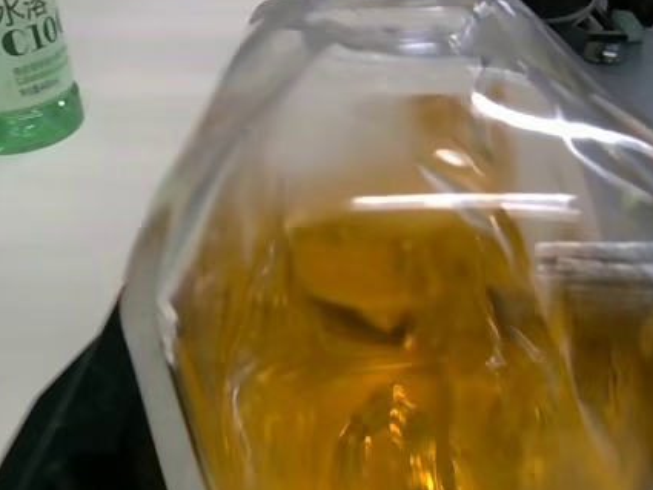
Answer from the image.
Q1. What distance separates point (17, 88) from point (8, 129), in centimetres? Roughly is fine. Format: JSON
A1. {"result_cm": 2}

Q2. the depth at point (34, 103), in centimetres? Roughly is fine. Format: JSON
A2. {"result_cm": 29}

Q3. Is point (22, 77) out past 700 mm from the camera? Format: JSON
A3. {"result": false}

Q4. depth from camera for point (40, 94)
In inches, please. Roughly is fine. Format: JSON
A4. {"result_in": 11}

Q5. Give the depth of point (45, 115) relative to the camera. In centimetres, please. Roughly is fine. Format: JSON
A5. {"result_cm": 30}

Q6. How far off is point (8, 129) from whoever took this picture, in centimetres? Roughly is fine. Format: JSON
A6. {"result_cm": 29}

